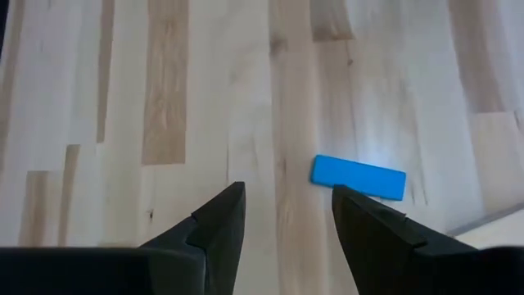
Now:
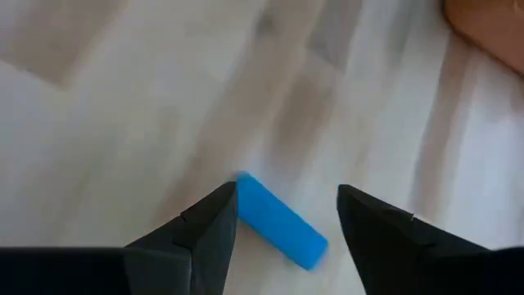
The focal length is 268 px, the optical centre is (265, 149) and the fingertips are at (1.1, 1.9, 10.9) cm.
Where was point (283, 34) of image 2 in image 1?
[292, 42]
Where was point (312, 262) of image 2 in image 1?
[400, 193]
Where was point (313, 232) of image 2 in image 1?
[389, 172]
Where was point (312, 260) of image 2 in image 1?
[399, 192]
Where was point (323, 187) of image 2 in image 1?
[384, 137]
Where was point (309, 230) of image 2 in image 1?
[385, 172]
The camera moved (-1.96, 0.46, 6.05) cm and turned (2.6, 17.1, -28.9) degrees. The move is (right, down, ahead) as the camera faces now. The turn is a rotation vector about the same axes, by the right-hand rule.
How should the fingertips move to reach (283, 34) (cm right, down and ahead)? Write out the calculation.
Match in image 1: (292, 42)
Lens distortion: small
Without the rotation = (292, 42) rotated by (-2.6, -17.1, 28.9) degrees = (259, 63)
Parallax in y = 63 - 34 = 29 px
Pixels from centre = 63 - 149 = -86 px
Depth = (focal length * move down - pixels from centre * move ahead) / parallax = (268 * 0.46 - (-86) * 6.05) / 29 = (123.28 - (-520.3)) / 29 = 643.58 / 29 = 22.2 cm
Right of the camera ≈ 1.5 cm
Down from the camera ≈ -9.7 cm
Offset = (right, down, depth) - fingertips = (1.5, -9.7, 22.2) - (1.1, 1.9, 10.9) = (0.4, -11.6, 11.3) cm
Would the fingertips close on that exact spot? no
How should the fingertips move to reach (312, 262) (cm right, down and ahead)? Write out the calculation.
Match in image 1: (400, 193)
Lens distortion: small
Without the rotation = (400, 193) rotated by (-2.6, -17.1, 28.9) degrees = (277, 238)
Parallax in x = 277 - 312 = -35 px
Pixels from centre = 277 - 265 = 12 px
Depth = (focal length * move right - pixels from centre * move ahead) / parallax = (268 * (-1.96) - 12 * 6.05) / (-35) = (-525.28 - 72.6) / (-35) = -597.88 / (-35) = 17.1 cm
Right of the camera = (x - centre x) * depth / focal length = (312 - 265) * 17.1 / 268 = 3.0 cm
Down from the camera = (y - centre y) * depth / focal length = (262 - 149) * 17.1 / 268 = 7.2 cm
Offset = (right, down, depth) - fingertips = (3.0, 7.2, 17.1) - (1.1, 1.9, 10.9) = (1.9, 5.3, 6.2) cm
Would the fingertips close on that exact spot? no
